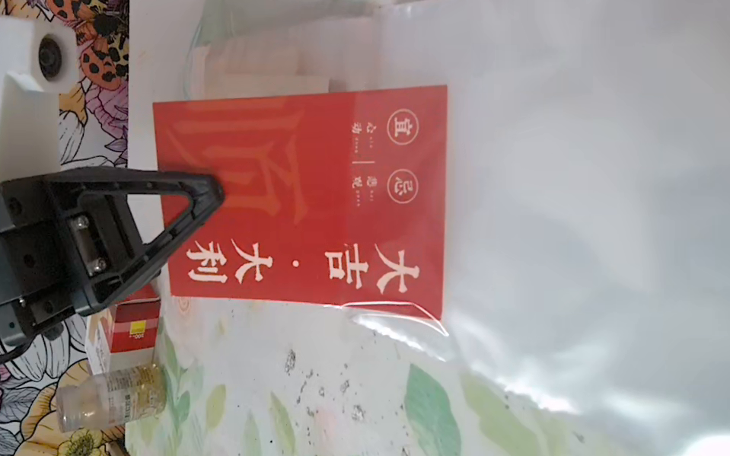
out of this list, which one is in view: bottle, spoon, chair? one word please bottle
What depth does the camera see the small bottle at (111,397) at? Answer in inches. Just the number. 19.1
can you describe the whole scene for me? a black gripper reaches in from the left over a red card or packet with chinese characters, with clear plastic around it. the surface underneath is pale with green leaf patterns, and there's a small bottle and a red-and-white box at the lower left. a colorful floral pattern shows along the left edge.
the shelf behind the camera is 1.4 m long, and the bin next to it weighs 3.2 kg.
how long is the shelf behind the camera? the shelf is 1.4 m long.
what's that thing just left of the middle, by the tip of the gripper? a red card or packet with chinese writing
